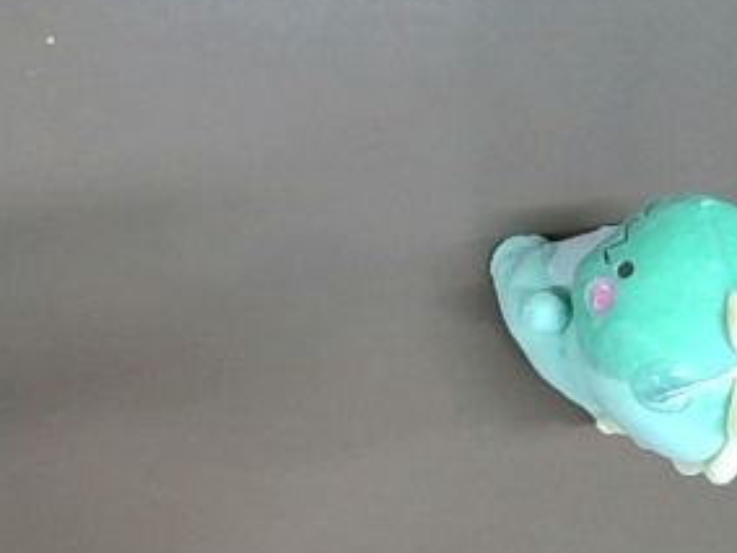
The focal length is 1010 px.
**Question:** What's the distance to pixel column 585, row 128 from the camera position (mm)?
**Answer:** 614 millimeters

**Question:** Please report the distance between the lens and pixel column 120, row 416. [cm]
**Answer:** 61 centimeters

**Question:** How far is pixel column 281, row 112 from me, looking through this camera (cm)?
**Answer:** 59 centimeters

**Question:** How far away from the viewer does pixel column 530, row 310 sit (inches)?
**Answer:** 21 inches

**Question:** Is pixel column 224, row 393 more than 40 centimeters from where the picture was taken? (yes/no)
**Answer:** Yes

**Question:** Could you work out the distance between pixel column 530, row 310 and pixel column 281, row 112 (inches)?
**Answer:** 7 inches

